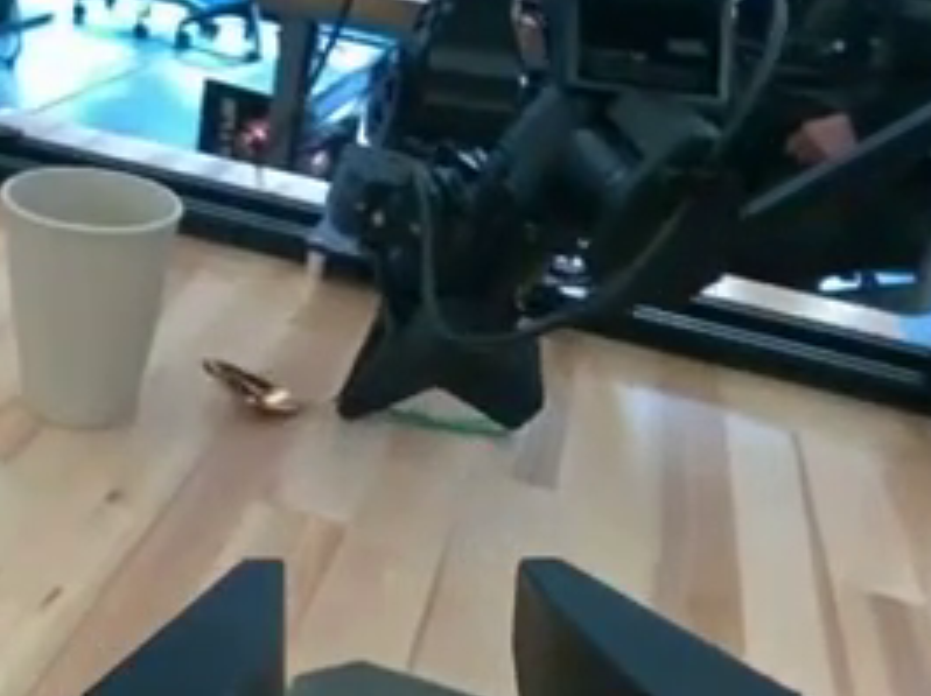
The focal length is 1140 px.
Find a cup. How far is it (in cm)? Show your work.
Position in the image: (92, 344)
Edges: (91, 169), (91, 428)
Size in pixels = 428 − 169 = 259 px
Physical size ≈ 13.1 cm
Distance from the camera = focal length × physical size / size in pixels = 1140 × 13.1 / 259 = 57.7 cm
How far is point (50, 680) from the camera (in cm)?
41.8
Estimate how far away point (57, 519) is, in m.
0.502
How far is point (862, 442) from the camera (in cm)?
68.5
